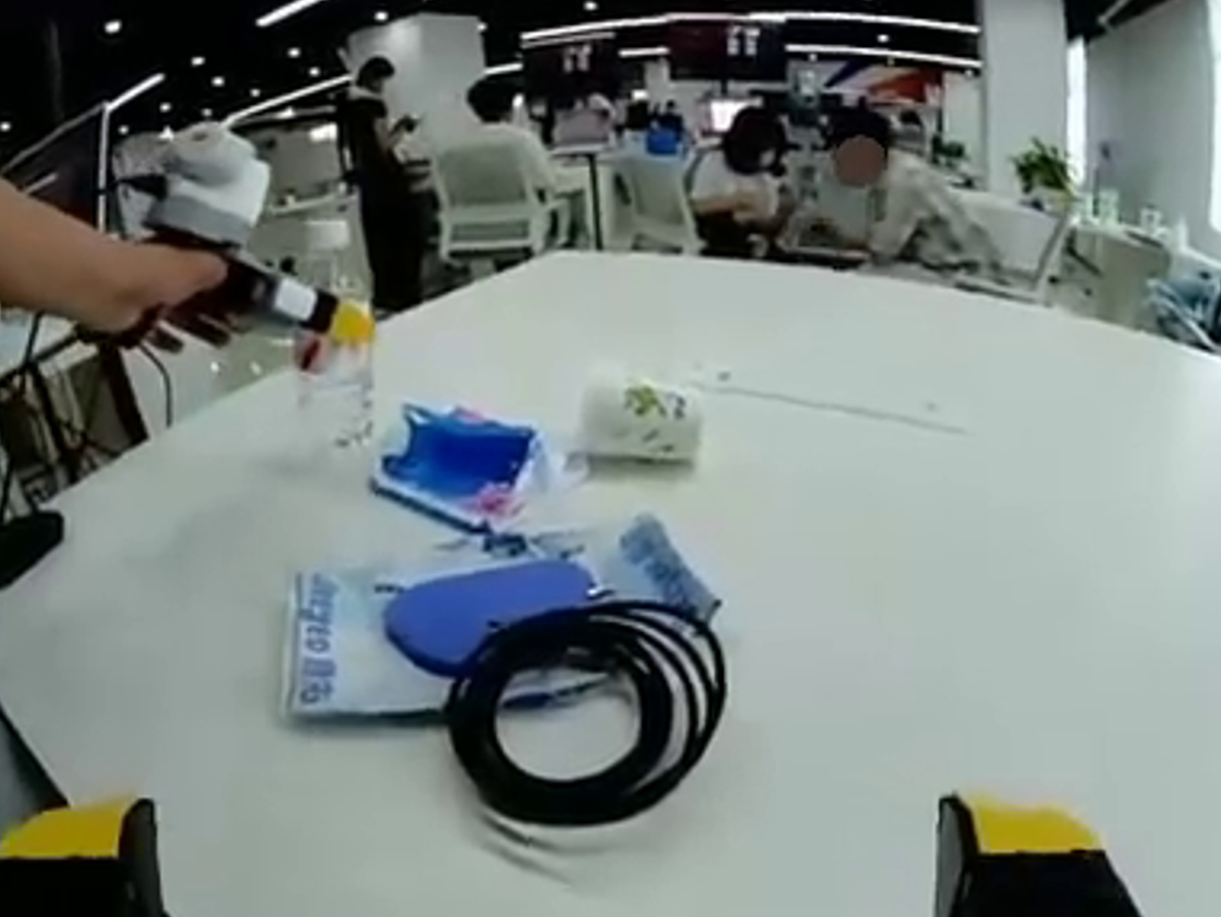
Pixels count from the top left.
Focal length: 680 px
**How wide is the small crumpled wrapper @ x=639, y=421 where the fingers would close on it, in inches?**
About 3.4 in

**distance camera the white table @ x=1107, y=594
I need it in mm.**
About 305 mm

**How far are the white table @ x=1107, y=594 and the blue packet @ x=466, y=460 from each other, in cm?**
About 44.1 cm

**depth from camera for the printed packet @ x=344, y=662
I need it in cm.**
About 31.9 cm

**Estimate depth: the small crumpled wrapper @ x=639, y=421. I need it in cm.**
About 46.1 cm

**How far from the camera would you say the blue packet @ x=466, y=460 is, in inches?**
About 18.6 in

